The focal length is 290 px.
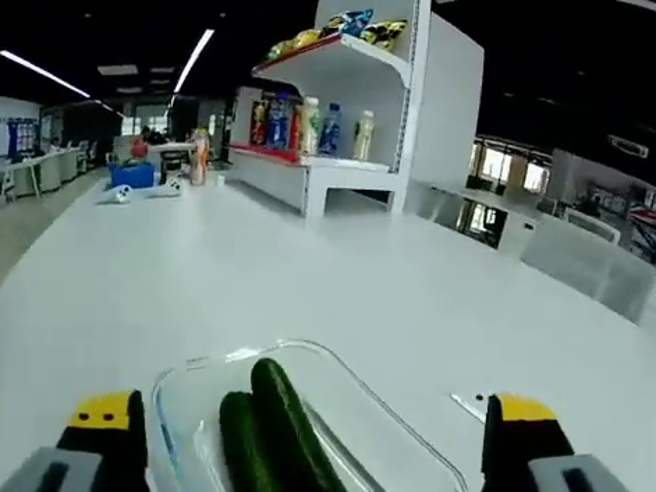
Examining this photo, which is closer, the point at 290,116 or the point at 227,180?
the point at 290,116

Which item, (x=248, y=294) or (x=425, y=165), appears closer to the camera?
(x=248, y=294)

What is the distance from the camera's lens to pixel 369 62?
0.778 meters

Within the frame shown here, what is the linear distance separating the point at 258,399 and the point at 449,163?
9.941ft

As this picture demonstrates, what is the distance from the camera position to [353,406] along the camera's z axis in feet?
0.779

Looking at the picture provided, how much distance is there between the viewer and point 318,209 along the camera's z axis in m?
0.819

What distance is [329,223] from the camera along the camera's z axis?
792 millimetres

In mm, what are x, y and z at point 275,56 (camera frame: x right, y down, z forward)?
(-215, -808, 1046)

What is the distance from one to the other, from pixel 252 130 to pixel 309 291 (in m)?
1.020

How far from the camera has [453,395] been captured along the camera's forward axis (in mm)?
257

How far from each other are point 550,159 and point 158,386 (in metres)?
7.048

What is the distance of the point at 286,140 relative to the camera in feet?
3.283

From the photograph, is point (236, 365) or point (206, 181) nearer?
point (236, 365)

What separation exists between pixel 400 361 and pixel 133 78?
25.366ft

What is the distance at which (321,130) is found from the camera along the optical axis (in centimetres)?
113.3

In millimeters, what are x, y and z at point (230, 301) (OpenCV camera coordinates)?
(-131, 74, 374)

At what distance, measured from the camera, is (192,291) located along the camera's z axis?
380 millimetres
